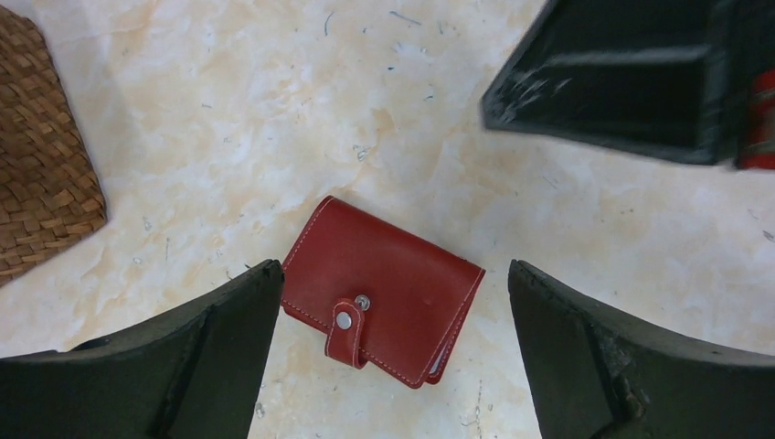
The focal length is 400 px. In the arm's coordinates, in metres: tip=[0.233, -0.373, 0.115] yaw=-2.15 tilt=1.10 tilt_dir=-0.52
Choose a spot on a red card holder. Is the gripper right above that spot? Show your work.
Red card holder: at (380, 288)
Going straight down, the gripper lands at: (408, 284)
Offset right in the picture ≈ -0.016 m
Offset up in the picture ≈ -0.002 m
Picture right, in the arm's axes = (cos(yaw), sin(yaw)) = (cos(-2.15), sin(-2.15)) = (-0.547, -0.837)
Picture up, in the arm's axes = (-sin(yaw), cos(yaw)) = (0.837, -0.547)
Move = offset right × picture right + offset up × picture up = -0.016 × (-0.547, -0.837) + (-0.002) × (0.837, -0.547) = (0.007, 0.014) m
Goal = tip + move = (0.233, -0.373) + (0.007, 0.014) = (0.240, -0.359) m
Length of the move = √(0.007² + 0.014²) = 0.016 m
Lined up (within 0.02 m)? 0.016 < 0.02, so yes
